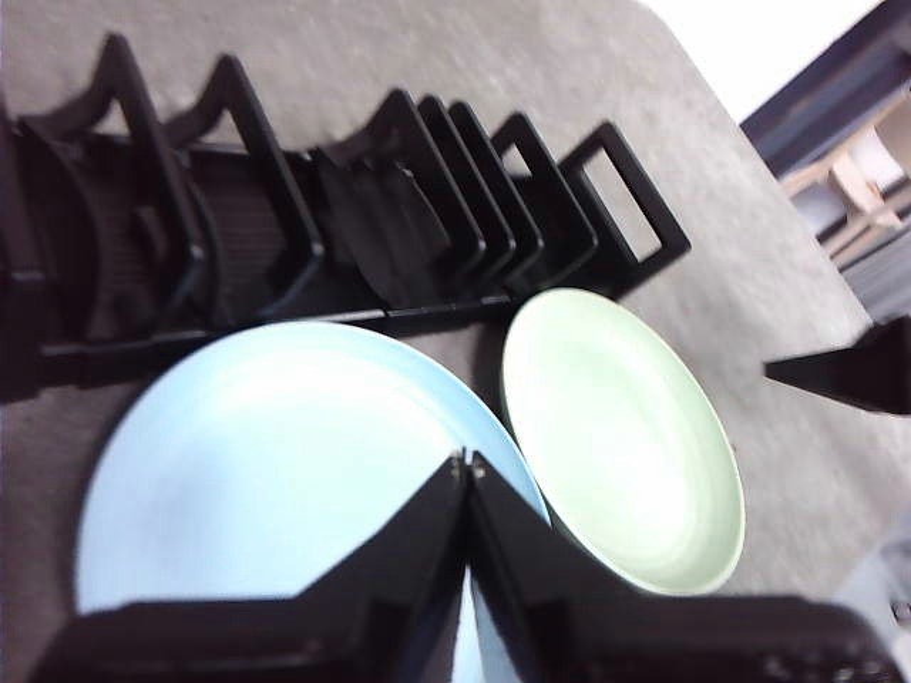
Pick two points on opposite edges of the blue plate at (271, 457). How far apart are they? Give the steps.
True size ~ 18.1 cm
Edges: (81, 518), (480, 401)
Size in the image = sqrt((480 - 81)**2 + (518 - 401)**2) = 416 px
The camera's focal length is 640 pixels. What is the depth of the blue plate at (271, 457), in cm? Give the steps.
Distance = focal length * true size / size in the image = 640 * 18.1 / 416 = 27.8 cm
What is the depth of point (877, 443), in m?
0.67
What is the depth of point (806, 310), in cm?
74.3
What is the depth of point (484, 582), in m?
0.10
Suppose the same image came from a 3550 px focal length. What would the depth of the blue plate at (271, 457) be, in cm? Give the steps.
Distance = focal length * true size / size in the image = 3550 * 18.1 / 416 = 154.5 cm
